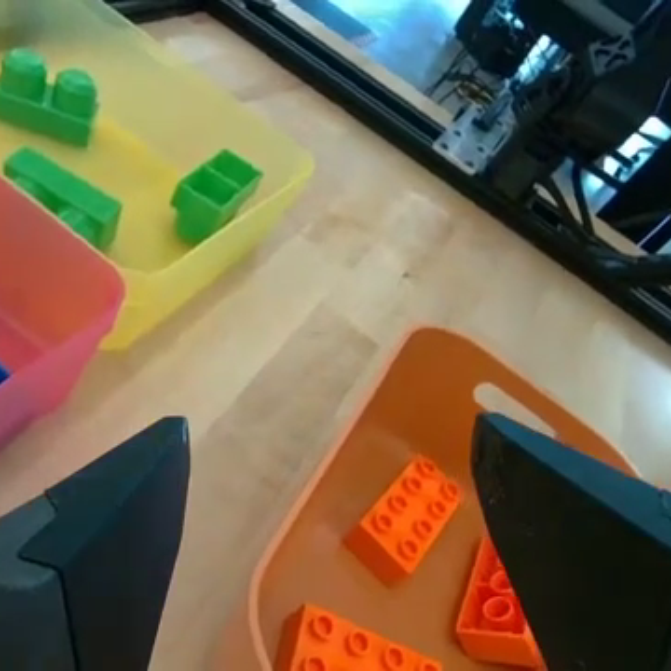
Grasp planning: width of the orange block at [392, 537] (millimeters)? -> 31
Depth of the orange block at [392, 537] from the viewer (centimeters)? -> 27.8
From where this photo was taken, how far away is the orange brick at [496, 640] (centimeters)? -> 25.8
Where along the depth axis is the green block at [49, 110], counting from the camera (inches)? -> 14.9
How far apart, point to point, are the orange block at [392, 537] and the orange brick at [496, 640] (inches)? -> 2.3
